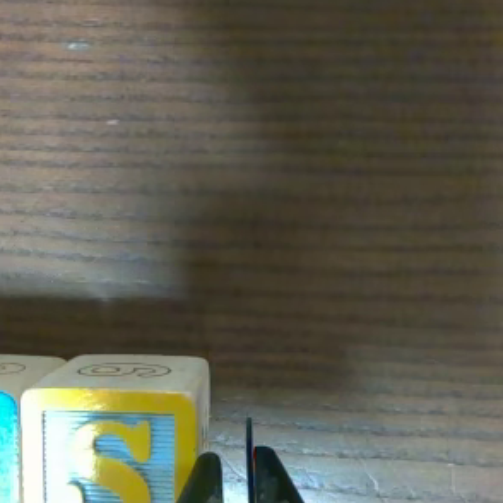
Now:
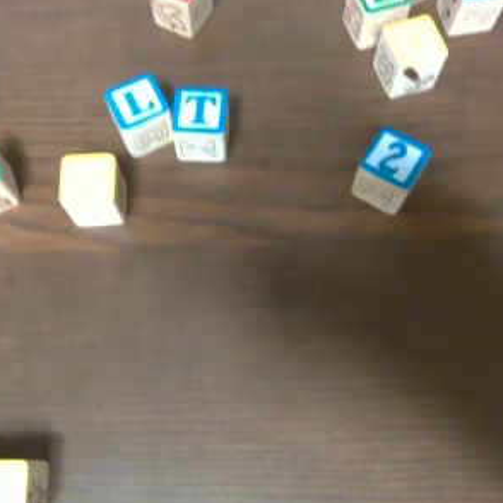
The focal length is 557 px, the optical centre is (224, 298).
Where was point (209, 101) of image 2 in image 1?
out of view
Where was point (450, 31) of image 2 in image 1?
out of view
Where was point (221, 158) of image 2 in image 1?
out of view
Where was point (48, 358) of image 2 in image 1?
[190, 100]
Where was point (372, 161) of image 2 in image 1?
out of view
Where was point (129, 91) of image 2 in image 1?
out of view
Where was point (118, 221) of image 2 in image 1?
out of view
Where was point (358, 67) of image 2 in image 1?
out of view
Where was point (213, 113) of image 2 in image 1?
out of view
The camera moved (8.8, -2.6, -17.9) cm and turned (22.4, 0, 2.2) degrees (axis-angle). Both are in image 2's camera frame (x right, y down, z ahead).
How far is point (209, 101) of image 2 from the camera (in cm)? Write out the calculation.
Match in image 1: out of view, so can't triangulate
Depth by eye ≈ 31.2 cm
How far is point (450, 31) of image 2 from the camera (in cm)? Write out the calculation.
Match in image 1: out of view, so can't triangulate
Depth by eye ≈ 35.1 cm
